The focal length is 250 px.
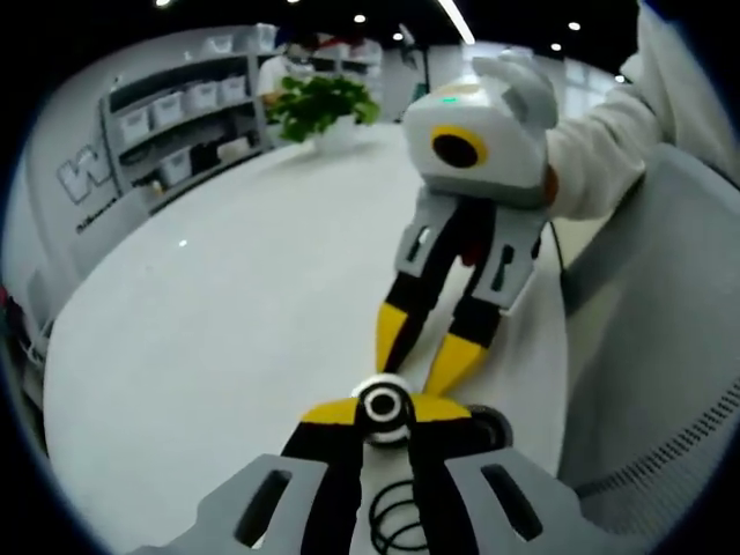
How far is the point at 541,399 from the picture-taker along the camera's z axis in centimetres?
12.4

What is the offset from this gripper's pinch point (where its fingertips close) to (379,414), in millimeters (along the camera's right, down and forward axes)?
(-3, 11, 3)

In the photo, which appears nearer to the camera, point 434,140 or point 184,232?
point 434,140

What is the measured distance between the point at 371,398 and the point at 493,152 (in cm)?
13.7

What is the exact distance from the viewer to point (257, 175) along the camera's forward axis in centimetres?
66.3

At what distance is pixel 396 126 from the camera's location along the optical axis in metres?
1.333

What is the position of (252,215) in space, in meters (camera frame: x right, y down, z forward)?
(-0.229, -0.124, 0.391)

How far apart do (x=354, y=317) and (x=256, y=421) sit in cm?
11.1

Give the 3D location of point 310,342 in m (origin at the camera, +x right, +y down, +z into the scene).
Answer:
(-0.052, 0.045, 0.179)

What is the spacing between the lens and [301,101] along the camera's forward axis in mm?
547

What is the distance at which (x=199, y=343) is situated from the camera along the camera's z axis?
0.181 meters

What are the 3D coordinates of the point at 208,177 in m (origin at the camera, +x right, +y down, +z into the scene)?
(-1.750, -1.096, 1.906)

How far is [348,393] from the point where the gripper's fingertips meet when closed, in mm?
40

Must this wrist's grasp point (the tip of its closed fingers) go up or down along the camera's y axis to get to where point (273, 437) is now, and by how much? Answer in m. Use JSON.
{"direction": "down", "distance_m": 0.038}

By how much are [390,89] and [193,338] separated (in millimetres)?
4974

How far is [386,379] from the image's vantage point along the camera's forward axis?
13.2 cm

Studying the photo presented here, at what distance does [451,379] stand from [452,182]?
0.109 meters

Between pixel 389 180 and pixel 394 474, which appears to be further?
pixel 389 180

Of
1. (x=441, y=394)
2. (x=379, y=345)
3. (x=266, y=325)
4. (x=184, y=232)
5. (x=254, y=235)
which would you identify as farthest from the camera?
(x=184, y=232)

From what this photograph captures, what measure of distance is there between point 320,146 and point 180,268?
1.997ft

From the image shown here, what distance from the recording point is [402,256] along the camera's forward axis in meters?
0.155

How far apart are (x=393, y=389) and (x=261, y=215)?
0.378 meters

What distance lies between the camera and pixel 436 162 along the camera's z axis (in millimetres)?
115

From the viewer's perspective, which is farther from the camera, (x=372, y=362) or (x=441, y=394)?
(x=372, y=362)

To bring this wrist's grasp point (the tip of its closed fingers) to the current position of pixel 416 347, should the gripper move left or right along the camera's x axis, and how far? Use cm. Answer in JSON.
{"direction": "right", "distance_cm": 2.3}

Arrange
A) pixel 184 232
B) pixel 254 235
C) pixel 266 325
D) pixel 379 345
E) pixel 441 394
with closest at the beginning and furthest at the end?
pixel 441 394 → pixel 379 345 → pixel 266 325 → pixel 254 235 → pixel 184 232

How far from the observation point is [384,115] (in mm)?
3874
